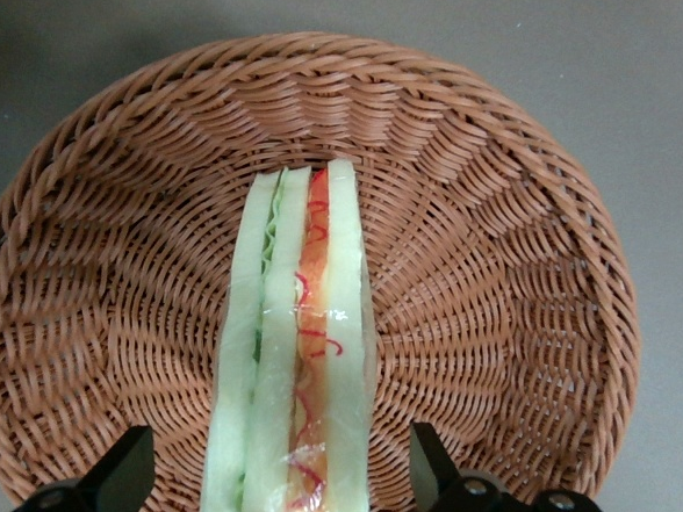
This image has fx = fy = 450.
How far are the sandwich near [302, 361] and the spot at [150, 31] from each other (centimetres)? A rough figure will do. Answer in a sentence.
It comes to 18 centimetres.
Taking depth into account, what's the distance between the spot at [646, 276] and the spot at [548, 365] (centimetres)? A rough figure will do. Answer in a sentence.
I get 8 centimetres.
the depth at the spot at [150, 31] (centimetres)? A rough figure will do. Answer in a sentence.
It's roughly 22 centimetres from the lens.
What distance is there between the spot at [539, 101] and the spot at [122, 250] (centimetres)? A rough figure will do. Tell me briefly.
approx 22 centimetres
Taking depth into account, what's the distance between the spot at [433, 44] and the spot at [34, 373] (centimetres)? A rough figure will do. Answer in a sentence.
It's about 25 centimetres.
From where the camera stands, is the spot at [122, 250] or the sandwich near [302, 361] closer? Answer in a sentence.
The sandwich near [302, 361] sits closer.
